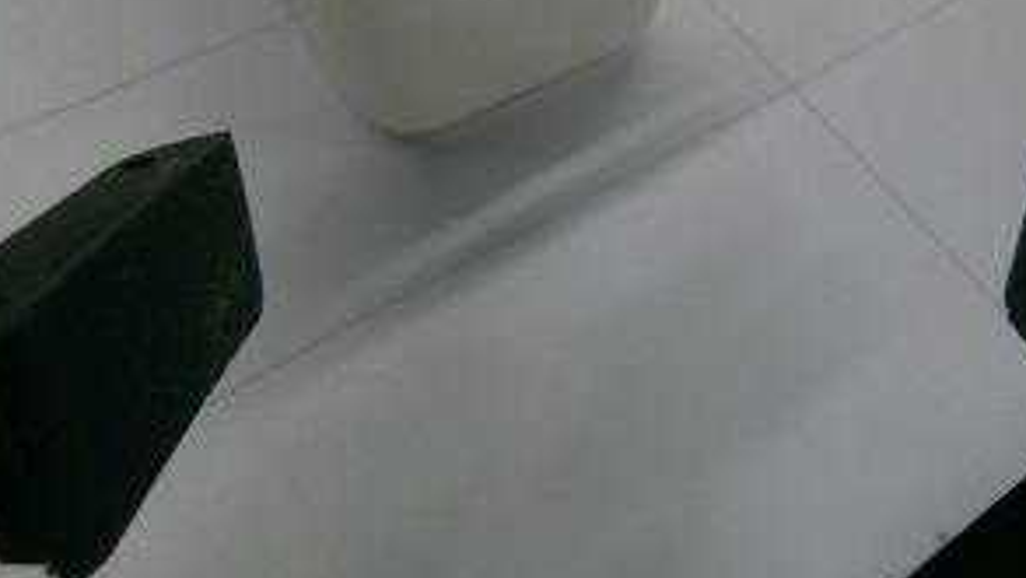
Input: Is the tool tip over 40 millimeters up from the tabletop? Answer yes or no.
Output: yes
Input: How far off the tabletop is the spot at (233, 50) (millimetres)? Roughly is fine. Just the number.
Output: 0
